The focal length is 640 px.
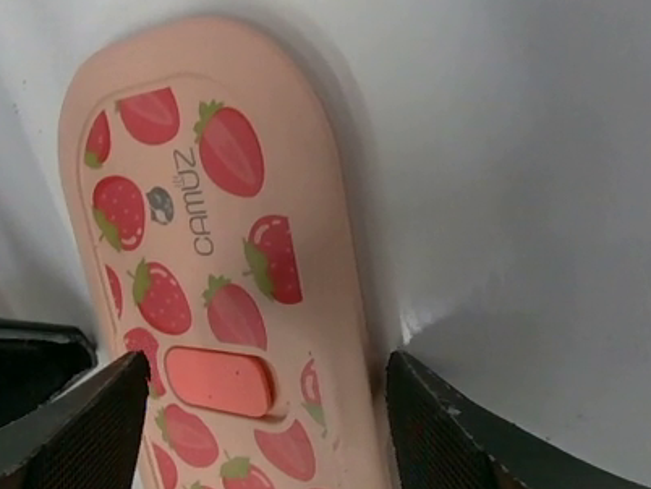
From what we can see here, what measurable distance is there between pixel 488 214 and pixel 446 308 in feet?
0.076

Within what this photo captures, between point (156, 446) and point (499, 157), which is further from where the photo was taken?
point (156, 446)

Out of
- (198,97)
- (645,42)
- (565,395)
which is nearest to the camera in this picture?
(645,42)

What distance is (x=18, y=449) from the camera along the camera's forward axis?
8.4cm

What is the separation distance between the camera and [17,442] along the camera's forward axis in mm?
87

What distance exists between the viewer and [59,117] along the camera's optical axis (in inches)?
7.83

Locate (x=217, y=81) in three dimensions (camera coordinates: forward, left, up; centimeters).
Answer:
(14.8, 2.5, 3.8)

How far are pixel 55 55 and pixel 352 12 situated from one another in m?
0.107

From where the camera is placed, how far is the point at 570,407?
0.127 metres

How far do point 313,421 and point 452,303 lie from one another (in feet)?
0.163

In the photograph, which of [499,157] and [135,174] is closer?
[499,157]

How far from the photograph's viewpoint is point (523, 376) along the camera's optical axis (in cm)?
13.1

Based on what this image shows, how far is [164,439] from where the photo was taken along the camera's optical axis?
19.8cm

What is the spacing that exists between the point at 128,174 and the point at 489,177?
0.321ft

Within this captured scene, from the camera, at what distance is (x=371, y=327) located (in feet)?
0.492

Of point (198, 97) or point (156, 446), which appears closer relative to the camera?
point (198, 97)

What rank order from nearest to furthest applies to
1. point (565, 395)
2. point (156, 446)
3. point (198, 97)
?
point (565, 395)
point (198, 97)
point (156, 446)

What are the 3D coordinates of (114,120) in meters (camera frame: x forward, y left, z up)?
(0.171, 0.058, 0.034)

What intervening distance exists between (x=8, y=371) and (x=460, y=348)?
5.60 inches

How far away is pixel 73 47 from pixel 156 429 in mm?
121

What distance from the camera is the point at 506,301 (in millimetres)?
129

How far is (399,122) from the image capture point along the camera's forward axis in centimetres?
13.3

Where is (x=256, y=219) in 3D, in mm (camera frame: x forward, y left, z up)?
(151, 16, 6)
